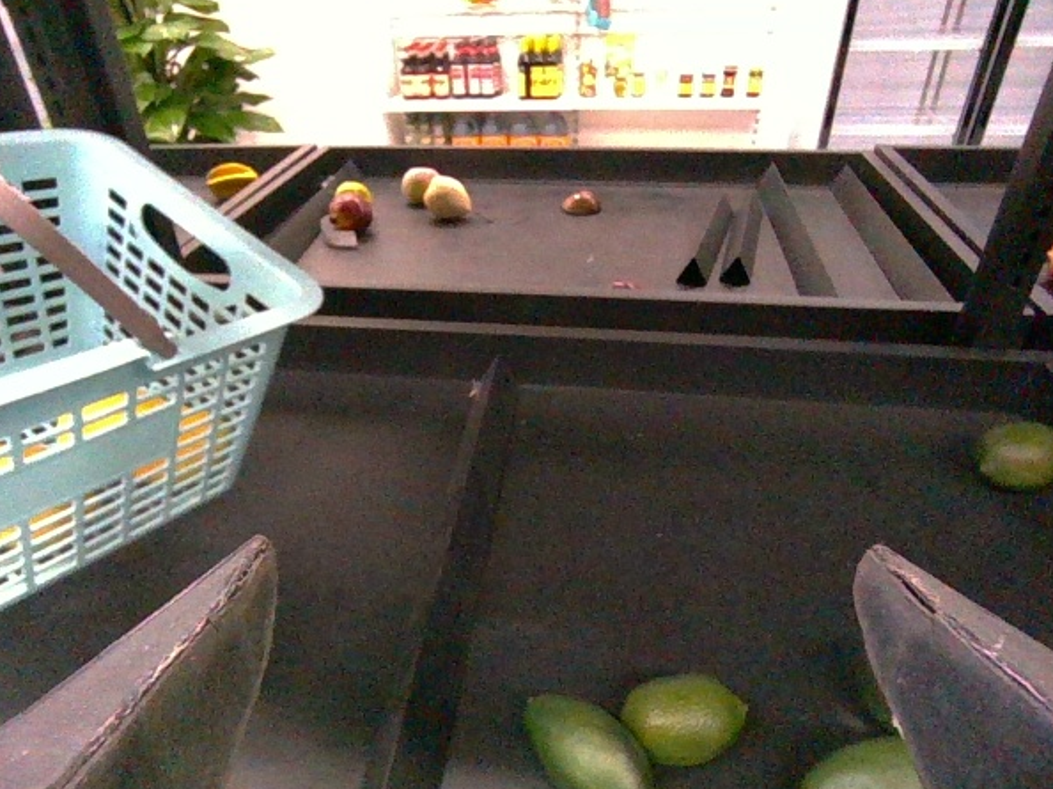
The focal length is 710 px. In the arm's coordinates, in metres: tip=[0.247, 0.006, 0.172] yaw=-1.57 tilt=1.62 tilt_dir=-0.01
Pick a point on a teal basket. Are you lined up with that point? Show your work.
Teal basket: pixel (78, 437)
Going straight down, the gripper lands: below the image
Offset right in the image: about -0.230 m
Offset up in the image: about 0.233 m
Image right, in the arm's axes = (cos(yaw), sin(yaw)) = (cos(-1.57), sin(-1.57)) = (0.001, -1.000)
Image up, in the arm's axes = (-sin(yaw), cos(yaw)) = (1.000, 0.001)
Move = offset right * image right + offset up * image up = -0.230 * (0.001, -1.000) + 0.233 * (1.000, 0.001) = (0.233, 0.230) m
New position = tip + move = (0.247, 0.006) + (0.233, 0.230) = (0.480, 0.236) m
Length of the move = sqrt(0.233^2 + 0.230^2) = 0.327 m
Lined up (within 0.02 m)? 0.327 >= 0.02, so no
